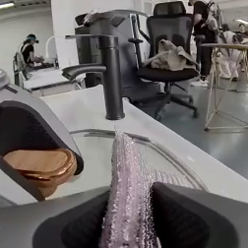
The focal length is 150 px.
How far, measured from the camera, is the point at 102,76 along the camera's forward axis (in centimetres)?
29.8

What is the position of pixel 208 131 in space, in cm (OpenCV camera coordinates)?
(66.5, 7.0, 106.9)

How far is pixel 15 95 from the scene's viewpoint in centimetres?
12.9

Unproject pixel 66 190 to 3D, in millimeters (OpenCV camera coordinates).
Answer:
(-76, 87, 185)

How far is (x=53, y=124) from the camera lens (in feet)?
0.458

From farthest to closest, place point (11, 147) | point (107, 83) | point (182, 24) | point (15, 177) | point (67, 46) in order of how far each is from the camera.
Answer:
1. point (67, 46)
2. point (182, 24)
3. point (107, 83)
4. point (11, 147)
5. point (15, 177)

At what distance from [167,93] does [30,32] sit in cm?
394.2

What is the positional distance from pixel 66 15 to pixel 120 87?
1729 mm

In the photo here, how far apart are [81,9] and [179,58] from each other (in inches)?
75.13

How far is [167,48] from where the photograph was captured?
4.249ft

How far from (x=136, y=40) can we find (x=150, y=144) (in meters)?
1.261

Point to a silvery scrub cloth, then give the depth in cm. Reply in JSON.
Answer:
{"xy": [124, 237], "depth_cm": 6.7}

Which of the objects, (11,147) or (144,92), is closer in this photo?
(11,147)

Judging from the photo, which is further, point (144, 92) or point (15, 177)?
point (144, 92)

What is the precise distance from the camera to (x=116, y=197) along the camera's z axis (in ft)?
0.254

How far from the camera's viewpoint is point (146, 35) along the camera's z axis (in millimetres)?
1421

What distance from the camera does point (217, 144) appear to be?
924 millimetres

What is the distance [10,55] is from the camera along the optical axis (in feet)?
10.158
